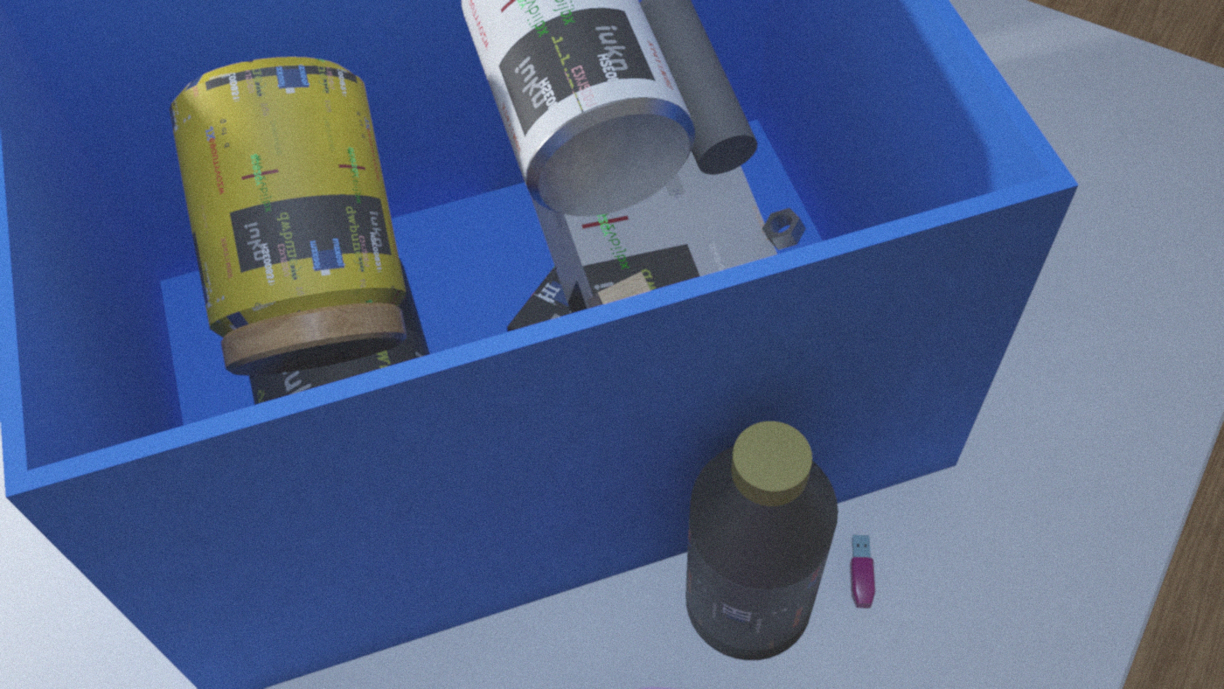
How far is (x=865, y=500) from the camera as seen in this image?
625 mm

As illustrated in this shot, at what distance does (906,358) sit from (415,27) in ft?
0.96

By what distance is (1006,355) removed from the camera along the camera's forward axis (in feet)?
2.19

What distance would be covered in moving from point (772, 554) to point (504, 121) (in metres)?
0.21

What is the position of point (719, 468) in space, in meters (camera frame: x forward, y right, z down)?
(0.505, 0.044, 0.050)

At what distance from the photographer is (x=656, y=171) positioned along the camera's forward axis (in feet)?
1.73

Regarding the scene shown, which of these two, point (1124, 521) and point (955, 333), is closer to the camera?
point (955, 333)

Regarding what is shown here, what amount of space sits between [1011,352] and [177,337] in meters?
0.46

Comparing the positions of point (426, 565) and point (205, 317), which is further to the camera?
point (205, 317)

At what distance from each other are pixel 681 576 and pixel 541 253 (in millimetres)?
210

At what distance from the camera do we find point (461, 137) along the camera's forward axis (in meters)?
0.69

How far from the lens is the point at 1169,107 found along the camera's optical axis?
2.498ft

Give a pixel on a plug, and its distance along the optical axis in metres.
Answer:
(862, 573), 0.593 metres

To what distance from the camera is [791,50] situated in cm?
67.1

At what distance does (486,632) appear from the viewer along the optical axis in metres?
0.59

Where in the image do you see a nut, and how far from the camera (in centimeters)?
(782,221), 57.4 centimeters

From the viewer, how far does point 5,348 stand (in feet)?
1.39

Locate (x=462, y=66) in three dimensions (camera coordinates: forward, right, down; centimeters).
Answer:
(65.1, -7.8, -14.6)

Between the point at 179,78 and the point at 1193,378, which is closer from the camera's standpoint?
the point at 179,78
